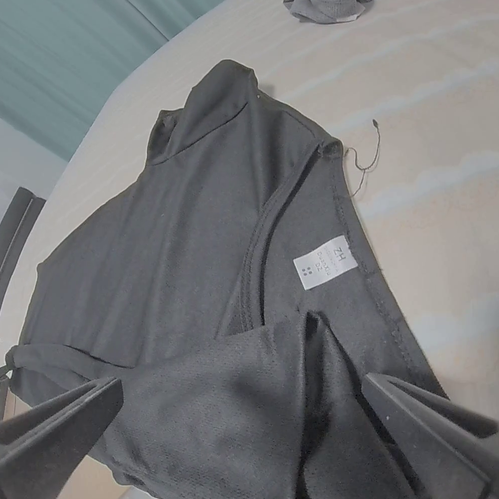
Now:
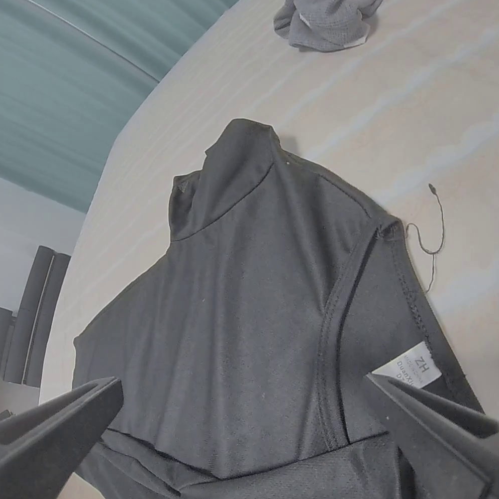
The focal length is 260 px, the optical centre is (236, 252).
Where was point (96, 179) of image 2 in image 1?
[88, 128]
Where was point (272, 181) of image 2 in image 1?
[244, 115]
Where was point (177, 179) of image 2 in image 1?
[162, 113]
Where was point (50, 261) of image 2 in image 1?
[28, 204]
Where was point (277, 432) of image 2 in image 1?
[201, 321]
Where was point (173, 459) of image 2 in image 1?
[104, 361]
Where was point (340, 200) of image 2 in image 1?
[296, 129]
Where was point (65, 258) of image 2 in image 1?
[41, 201]
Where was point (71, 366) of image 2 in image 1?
[30, 292]
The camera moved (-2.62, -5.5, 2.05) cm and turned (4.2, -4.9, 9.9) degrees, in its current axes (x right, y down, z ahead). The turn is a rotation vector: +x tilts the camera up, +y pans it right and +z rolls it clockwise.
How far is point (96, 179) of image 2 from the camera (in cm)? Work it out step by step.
Match in image 1: (88, 128)
Lens distortion: too large to triangulate
Depth ≈ 208.8 cm
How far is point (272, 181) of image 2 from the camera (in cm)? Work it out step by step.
Match in image 1: (244, 115)
Lens distortion: too large to triangulate
Depth ≈ 22.4 cm
